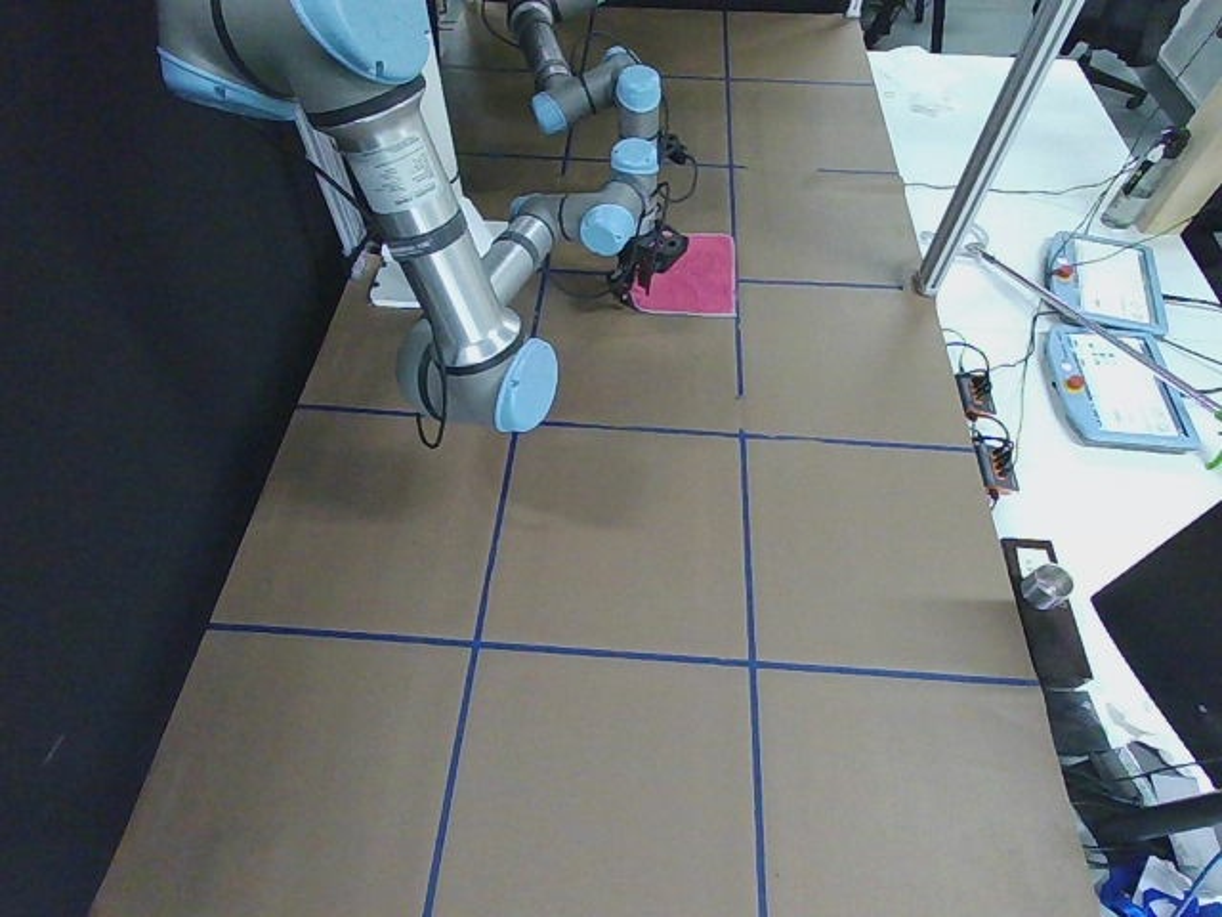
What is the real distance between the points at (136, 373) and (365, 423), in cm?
36.5
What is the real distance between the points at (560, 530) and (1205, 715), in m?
0.883
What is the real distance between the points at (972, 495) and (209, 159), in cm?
132.7
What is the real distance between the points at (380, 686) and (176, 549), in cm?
41.9
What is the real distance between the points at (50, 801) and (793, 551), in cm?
106.2
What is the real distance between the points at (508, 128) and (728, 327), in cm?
84.9
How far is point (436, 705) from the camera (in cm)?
97.5
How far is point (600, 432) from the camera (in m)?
1.235
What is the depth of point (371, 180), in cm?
68.4
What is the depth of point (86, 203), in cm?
83.3
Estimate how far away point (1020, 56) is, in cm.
107.7
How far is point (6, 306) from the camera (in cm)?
73.5
